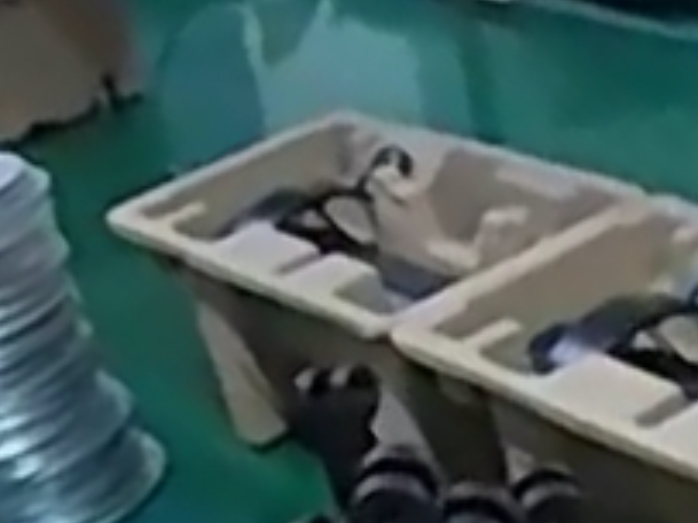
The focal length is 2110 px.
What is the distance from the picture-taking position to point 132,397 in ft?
3.129

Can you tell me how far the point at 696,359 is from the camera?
0.818 m

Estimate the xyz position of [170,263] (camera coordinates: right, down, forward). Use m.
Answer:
(-0.082, 0.001, 0.987)

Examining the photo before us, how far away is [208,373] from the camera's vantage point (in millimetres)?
988

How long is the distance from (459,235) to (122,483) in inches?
7.25

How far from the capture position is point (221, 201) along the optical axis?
100.5 centimetres

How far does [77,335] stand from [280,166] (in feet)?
0.545

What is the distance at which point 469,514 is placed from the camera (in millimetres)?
539

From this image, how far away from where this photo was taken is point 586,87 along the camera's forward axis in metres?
1.523

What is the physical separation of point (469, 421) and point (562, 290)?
0.218 ft

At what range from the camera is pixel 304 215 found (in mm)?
976

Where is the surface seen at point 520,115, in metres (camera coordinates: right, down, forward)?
(0.127, -0.108, 1.560)

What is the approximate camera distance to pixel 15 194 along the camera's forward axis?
36.25 inches

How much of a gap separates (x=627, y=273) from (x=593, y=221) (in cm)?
3.1

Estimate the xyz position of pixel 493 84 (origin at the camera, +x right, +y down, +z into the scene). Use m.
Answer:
(0.107, -0.131, 1.563)

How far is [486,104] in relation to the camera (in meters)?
1.578
